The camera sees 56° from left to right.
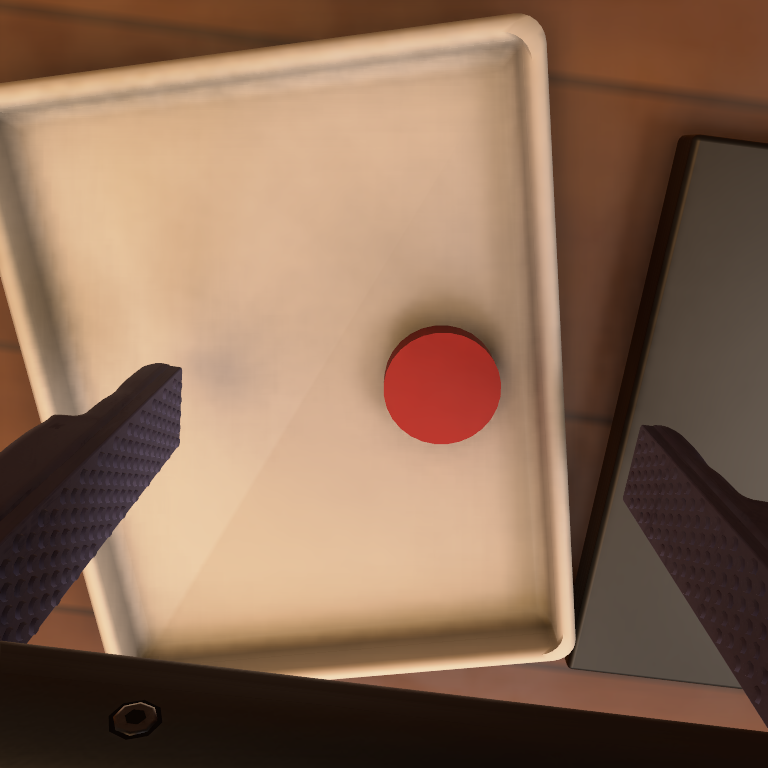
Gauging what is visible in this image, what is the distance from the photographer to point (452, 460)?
0.791ft

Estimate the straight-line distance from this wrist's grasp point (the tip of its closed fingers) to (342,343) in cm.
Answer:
4.0

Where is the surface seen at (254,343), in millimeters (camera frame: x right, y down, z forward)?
(-41, -13, 230)

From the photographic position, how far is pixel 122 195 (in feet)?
0.713

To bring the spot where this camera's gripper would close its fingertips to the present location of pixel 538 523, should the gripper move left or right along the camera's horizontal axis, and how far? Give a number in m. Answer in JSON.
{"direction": "right", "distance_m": 0.046}

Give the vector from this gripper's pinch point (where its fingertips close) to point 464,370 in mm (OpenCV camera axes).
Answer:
(18, -18, 13)

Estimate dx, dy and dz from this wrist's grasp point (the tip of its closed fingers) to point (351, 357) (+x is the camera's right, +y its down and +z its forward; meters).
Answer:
(-0.017, -0.023, 0.023)

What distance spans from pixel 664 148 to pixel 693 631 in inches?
6.30

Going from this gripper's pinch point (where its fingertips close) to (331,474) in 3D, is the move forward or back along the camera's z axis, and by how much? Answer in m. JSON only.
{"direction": "forward", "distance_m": 0.036}

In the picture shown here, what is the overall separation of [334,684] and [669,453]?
0.135 m

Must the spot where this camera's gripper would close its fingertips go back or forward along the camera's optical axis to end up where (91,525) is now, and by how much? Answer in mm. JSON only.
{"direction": "back", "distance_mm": 59}

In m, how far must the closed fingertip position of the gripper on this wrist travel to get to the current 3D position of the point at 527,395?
0.048

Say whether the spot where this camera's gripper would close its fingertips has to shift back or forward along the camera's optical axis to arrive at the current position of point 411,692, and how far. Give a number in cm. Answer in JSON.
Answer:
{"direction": "back", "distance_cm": 13.2}

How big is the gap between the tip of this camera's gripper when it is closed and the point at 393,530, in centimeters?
5.5

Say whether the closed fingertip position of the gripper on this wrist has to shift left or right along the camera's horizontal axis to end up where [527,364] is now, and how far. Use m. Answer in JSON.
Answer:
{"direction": "right", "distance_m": 0.039}

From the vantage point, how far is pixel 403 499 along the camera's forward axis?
24.6 cm

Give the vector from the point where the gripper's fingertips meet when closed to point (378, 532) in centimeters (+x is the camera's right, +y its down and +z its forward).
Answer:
(-0.8, 3.7, 4.2)

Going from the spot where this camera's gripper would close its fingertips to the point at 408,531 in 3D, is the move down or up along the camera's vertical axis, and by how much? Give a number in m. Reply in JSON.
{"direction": "down", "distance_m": 0.036}

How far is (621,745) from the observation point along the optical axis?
0.072 m

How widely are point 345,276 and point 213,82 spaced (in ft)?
0.214
